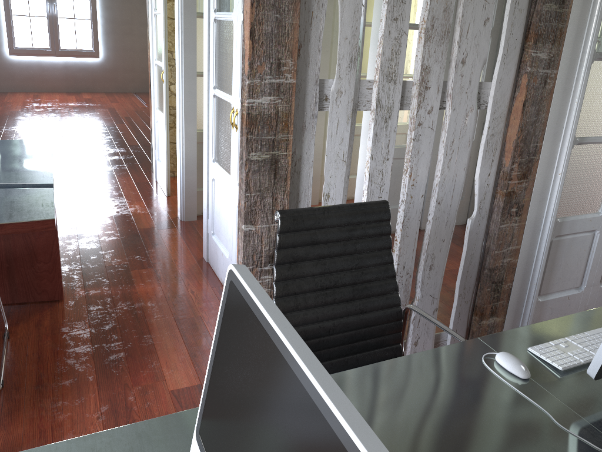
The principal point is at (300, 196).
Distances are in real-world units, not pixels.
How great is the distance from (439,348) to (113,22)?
10.5 metres

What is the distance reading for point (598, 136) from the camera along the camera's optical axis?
267 cm

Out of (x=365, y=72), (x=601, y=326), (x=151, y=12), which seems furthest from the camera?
(x=365, y=72)

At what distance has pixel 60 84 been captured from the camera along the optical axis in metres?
10.3

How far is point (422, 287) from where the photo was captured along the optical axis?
8.06ft

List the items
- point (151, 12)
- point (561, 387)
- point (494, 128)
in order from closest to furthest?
point (561, 387) → point (494, 128) → point (151, 12)

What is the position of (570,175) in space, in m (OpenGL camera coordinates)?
(1.39, 0.11, -2.68)

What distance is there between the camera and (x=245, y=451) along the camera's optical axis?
711 millimetres

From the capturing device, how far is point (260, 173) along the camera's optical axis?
6.12ft

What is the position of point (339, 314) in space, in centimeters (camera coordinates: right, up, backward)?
(13, -39, -173)

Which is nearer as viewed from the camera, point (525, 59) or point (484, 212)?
point (525, 59)

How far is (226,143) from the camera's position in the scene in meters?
3.00

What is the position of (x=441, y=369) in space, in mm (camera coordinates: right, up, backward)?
(375, -461, -1387)

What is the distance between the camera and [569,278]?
2.95m

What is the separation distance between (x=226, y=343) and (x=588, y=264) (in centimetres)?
280

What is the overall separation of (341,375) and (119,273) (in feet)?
7.72

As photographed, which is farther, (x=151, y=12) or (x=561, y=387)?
(x=151, y=12)

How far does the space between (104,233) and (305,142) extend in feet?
8.24

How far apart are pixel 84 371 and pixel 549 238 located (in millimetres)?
2348

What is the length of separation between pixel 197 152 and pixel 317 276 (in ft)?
8.98

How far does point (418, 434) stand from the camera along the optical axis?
45.6 inches

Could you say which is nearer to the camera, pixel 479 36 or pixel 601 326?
pixel 601 326

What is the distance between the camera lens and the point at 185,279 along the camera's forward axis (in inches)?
130
